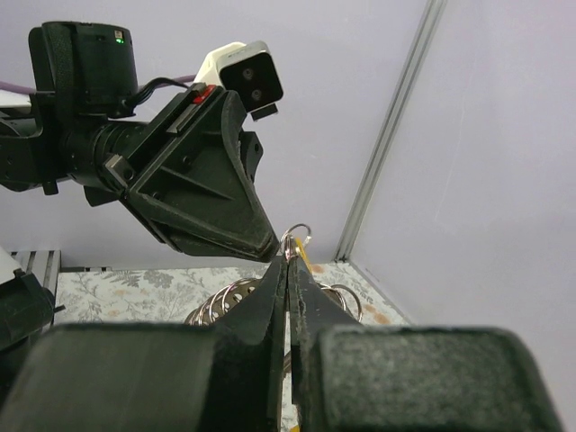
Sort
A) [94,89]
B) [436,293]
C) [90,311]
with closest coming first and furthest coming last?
[94,89] → [90,311] → [436,293]

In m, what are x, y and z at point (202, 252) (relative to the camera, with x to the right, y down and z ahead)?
(-0.052, 0.019, 0.204)

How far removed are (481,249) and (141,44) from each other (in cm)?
74.8

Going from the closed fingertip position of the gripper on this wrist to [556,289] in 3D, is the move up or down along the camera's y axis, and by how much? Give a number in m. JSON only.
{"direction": "down", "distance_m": 0.099}

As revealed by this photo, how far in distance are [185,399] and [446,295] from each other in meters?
0.836

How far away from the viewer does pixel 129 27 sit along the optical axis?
0.590 meters

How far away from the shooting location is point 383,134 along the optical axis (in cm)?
91.6

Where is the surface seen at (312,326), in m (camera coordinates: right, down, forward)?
(0.005, 0.023, 0.076)

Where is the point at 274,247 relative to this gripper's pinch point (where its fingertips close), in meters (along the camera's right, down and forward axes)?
(-0.007, -0.005, 0.029)

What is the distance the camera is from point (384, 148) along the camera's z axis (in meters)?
0.929

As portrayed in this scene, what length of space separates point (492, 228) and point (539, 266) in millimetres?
108

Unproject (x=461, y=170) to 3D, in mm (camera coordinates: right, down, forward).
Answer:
(364, -106, 749)

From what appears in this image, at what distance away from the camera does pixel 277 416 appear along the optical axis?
0.072 m

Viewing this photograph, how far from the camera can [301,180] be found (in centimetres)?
89.0

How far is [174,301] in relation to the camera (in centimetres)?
67.4

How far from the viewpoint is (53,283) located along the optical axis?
2.067 ft

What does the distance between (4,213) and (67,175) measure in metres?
0.508

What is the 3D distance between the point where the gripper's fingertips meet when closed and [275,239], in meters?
0.032

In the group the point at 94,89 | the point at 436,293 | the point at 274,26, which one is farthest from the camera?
the point at 436,293

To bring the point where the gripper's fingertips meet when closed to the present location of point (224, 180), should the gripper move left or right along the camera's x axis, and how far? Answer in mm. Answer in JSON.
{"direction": "left", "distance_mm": 36}

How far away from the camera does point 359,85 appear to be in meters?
0.832

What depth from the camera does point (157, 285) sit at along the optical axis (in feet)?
2.302

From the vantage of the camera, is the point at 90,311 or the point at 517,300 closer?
the point at 90,311

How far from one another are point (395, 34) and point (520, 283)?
1.962 ft

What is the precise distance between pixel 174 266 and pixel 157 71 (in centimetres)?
43.8

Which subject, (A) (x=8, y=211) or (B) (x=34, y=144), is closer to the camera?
(B) (x=34, y=144)
